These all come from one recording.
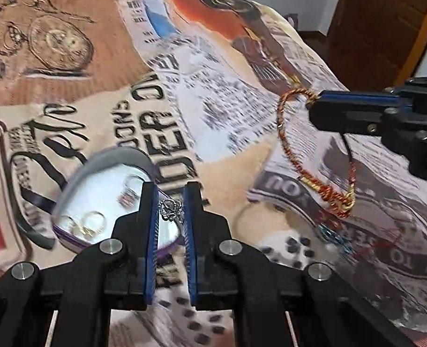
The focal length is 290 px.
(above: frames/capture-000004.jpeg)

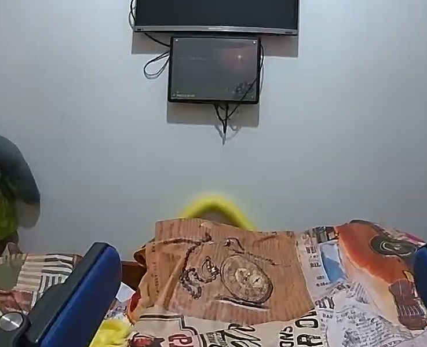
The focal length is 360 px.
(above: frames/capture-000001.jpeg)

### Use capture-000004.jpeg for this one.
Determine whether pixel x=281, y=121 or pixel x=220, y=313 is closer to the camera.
pixel x=220, y=313

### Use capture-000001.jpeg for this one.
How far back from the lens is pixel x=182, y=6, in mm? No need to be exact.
1447 millimetres

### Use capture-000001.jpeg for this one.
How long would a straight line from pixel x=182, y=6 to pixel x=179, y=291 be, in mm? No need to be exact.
1217 millimetres

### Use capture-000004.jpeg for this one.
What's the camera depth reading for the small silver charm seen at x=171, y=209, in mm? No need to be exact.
227 millimetres

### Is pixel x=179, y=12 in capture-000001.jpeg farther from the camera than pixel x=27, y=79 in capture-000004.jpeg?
yes

